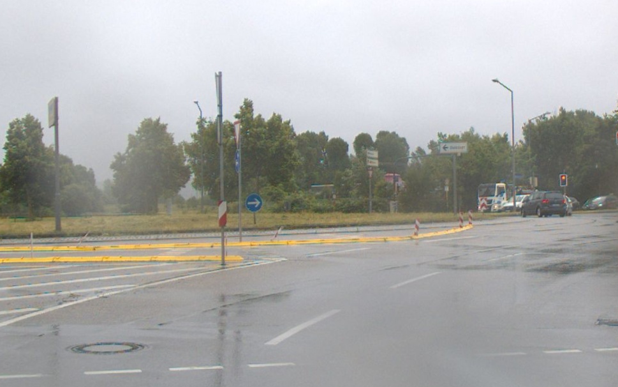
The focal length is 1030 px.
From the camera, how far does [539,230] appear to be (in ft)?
108

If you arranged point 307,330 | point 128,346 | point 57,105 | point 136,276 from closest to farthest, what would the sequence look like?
point 128,346
point 307,330
point 136,276
point 57,105

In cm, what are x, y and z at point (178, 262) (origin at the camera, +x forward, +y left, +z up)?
(2186, 270, -137)

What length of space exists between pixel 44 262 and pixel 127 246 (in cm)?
479

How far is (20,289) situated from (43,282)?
1.28m

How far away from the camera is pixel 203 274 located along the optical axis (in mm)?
18558

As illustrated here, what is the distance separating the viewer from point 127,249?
26643mm

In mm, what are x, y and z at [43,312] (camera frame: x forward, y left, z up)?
(13048, 3263, -1403)

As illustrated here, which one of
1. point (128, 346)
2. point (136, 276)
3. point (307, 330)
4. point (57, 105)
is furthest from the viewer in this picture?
point (57, 105)

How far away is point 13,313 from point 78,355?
12.6 feet

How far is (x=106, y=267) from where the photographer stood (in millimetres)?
20588

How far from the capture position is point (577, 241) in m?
27.7

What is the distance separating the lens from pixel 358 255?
23247mm

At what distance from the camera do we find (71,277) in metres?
18.1

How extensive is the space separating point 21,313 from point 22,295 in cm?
194

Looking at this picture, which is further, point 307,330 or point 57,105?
point 57,105

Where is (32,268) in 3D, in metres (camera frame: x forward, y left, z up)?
(20.12, 5.22, -1.36)

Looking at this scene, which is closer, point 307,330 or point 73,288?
point 307,330

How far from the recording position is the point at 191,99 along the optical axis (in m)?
20.9

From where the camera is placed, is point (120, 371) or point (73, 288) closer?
point (120, 371)

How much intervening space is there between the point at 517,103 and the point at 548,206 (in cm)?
2223

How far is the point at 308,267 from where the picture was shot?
20.1 metres

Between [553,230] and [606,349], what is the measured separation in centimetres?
2319
